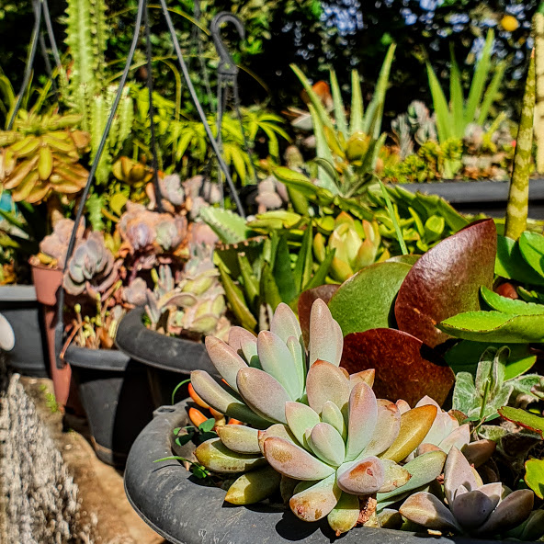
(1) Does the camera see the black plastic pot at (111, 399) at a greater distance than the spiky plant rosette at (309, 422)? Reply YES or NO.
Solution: YES.
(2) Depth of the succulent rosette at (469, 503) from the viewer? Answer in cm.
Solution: Its depth is about 43.5 cm.
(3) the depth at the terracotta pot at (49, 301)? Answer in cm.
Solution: Somewhere near 97.7 cm.
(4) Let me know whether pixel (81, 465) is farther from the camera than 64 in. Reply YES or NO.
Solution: NO.
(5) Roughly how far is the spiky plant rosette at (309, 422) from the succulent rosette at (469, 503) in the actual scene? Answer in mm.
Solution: That's roughly 86 mm.
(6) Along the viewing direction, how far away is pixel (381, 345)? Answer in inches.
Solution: The depth is 19.9 in.
